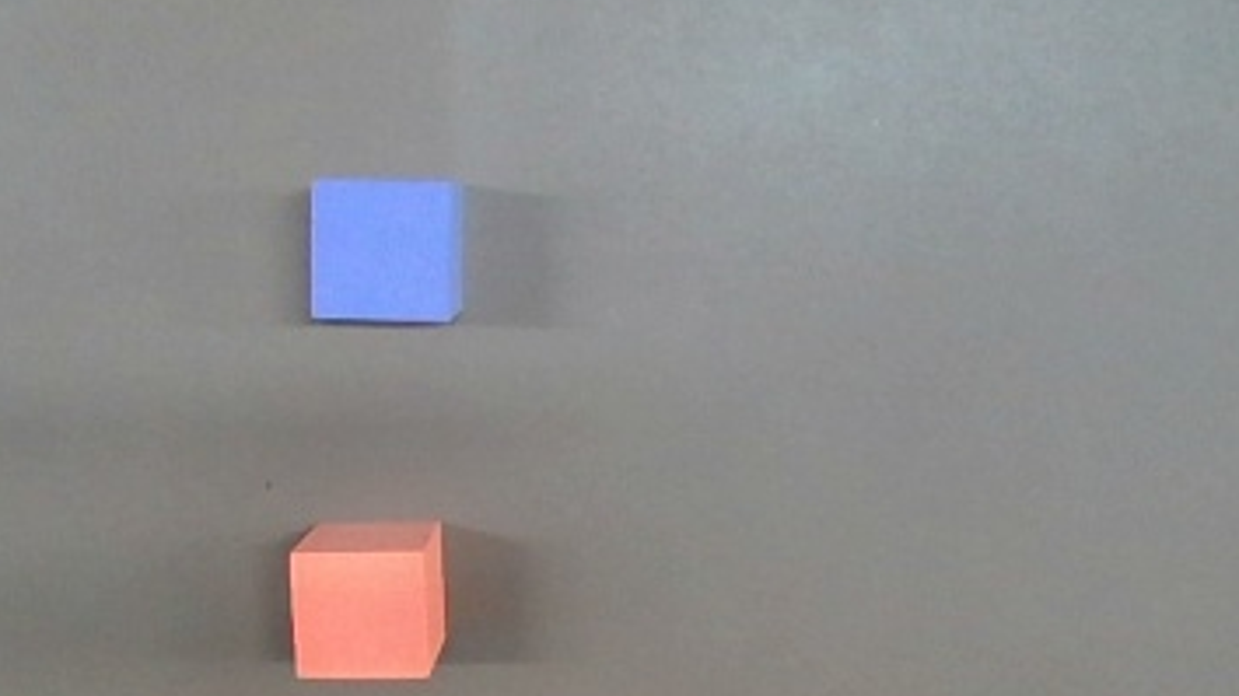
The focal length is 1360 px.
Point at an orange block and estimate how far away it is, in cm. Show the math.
Pixel: (369, 578)
Edge pixels: (292, 599), (442, 599)
Size in the image = 442 - 292 = 150 px
Physical size ≈ 6.9 cm
Depth = focal length · physical size / size in the image = 1360 · 6.9 / 150 = 62.6 cm
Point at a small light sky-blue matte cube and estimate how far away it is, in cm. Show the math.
Pixel: (383, 236)
Edge pixels: (313, 251), (460, 251)
Size in the image = 460 - 313 = 147 px
Physical size ≈ 6.4 cm
Depth = focal length · physical size / size in the image = 1360 · 6.4 / 147 = 59.2 cm
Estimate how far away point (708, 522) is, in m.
0.662
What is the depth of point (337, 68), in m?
0.631
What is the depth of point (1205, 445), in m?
0.640
